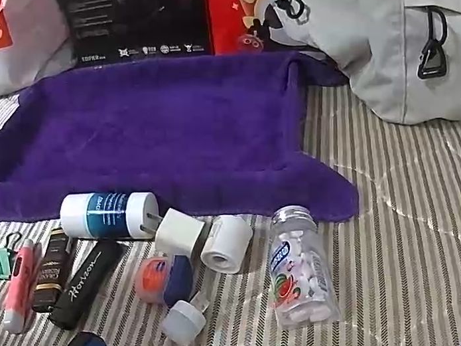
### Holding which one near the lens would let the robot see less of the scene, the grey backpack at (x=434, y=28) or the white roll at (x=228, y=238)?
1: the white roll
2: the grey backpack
2

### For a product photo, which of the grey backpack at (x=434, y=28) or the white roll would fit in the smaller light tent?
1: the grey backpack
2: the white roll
2

